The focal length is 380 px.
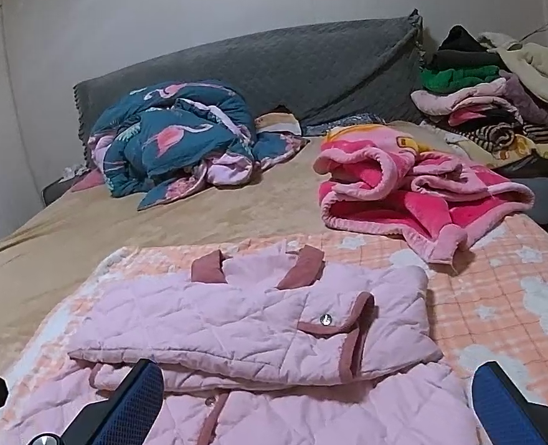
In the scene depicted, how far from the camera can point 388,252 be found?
0.72 m

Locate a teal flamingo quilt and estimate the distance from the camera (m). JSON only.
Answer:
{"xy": [172, 136], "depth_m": 1.397}

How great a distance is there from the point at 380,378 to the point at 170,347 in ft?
0.82

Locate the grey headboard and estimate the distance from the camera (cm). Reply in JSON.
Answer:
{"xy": [258, 69], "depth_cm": 210.4}

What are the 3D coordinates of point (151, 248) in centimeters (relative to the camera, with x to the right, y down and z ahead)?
(-31.4, 6.2, 94.3)

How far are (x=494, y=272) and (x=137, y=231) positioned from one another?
966mm

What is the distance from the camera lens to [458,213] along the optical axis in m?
0.78

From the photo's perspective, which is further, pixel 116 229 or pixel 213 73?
pixel 213 73

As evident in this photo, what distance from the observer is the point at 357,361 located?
1.303 ft

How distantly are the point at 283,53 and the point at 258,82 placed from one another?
220mm

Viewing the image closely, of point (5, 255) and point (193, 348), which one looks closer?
point (193, 348)

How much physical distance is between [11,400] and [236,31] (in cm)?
230.1

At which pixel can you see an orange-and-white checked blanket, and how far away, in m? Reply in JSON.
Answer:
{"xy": [538, 342], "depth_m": 0.395}

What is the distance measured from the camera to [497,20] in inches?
74.50

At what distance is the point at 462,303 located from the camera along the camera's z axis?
0.52 m

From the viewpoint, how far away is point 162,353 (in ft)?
1.41

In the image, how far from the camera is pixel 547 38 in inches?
64.37

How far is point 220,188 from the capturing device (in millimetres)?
1346

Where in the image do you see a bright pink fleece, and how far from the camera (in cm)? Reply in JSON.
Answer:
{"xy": [415, 187], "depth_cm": 81.4}

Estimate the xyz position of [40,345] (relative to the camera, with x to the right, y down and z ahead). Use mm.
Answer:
(-467, 223, 619)

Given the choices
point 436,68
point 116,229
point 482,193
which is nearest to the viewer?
point 482,193
